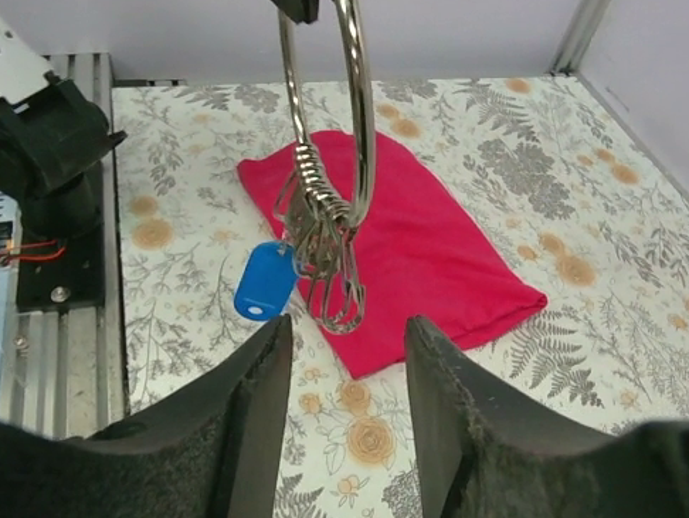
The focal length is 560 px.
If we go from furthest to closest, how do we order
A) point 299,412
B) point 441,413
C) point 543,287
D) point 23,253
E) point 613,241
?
point 613,241 → point 543,287 → point 23,253 → point 299,412 → point 441,413

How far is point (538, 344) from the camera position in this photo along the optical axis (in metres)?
0.54

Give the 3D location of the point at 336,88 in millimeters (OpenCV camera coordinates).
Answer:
(-10, -233, 760)

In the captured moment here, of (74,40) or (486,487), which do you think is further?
(74,40)

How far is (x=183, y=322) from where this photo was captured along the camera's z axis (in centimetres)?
49.3

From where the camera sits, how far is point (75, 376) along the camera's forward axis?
0.45 metres

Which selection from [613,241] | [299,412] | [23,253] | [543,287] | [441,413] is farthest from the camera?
[613,241]

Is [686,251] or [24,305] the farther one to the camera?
[686,251]

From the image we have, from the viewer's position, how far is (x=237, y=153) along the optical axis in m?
0.65

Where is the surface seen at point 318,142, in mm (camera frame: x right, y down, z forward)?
(-29, -131, 627)

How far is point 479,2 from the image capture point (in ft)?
2.68

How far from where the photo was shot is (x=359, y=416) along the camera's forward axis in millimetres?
461

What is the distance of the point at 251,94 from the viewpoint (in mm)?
723

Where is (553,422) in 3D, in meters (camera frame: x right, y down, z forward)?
(0.030, 0.023, 0.078)

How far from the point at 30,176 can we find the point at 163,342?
0.553 ft

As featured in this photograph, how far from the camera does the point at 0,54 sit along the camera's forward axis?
0.41 metres

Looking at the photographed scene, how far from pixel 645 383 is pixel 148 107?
0.63 m

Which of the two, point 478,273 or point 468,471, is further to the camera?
point 478,273

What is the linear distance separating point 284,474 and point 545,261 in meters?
0.36

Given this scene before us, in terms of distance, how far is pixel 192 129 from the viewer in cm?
66.1

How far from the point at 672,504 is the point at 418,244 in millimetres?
545

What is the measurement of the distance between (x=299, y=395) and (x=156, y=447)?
415 mm

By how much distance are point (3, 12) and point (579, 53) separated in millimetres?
841
